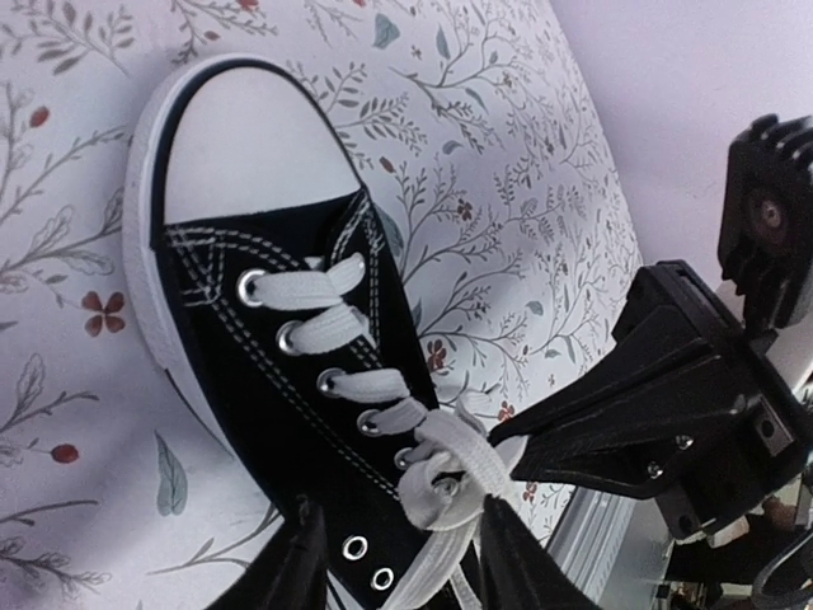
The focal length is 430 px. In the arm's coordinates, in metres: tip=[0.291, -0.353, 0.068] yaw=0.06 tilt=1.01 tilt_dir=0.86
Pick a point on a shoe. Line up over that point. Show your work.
Shoe: at (269, 301)
Where the gripper would land: (325, 495)
Error right in the image ≈ -0.024 m
Error up in the image ≈ 0.052 m
Image right, in the arm's axes = (cos(yaw), sin(yaw)) = (cos(0.06), sin(0.06)) = (0.998, 0.060)
Image up, in the arm's axes = (-sin(yaw), cos(yaw)) = (-0.060, 0.998)
Move = error right * image right + error up * image up = -0.024 * (0.998, 0.060) + 0.052 * (-0.060, 0.998) = (-0.027, 0.050) m
Goal = tip + move = (0.291, -0.353) + (-0.027, 0.050) = (0.264, -0.303) m
Length of the move = sqrt((-0.027)^2 + 0.050^2) = 0.057 m
Already lined up (within 0.02 m)? 0.057 >= 0.02, so no
